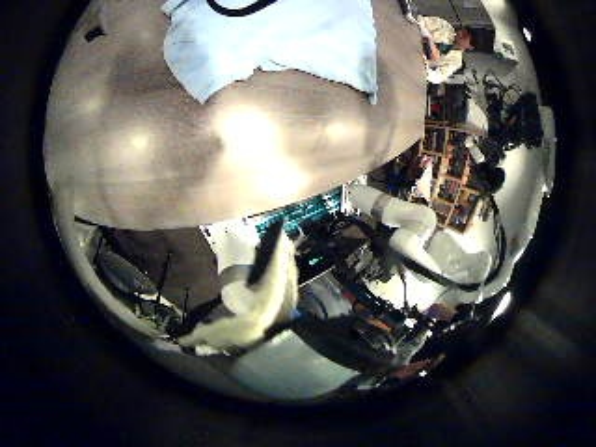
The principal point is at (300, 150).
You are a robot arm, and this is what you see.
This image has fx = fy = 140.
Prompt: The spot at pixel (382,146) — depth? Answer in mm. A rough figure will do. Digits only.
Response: 426

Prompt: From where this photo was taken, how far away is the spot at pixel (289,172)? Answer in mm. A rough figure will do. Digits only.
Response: 276

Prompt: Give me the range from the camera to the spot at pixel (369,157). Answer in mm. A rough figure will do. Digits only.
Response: 399

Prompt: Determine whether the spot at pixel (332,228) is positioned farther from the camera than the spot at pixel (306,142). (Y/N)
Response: Y

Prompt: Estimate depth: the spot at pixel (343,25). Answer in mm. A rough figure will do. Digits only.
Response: 261

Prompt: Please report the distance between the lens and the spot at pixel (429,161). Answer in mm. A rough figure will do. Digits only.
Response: 1258

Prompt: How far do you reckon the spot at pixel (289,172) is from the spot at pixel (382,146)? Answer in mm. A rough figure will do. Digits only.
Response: 335

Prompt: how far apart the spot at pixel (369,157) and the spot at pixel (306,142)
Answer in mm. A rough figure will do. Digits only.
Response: 232

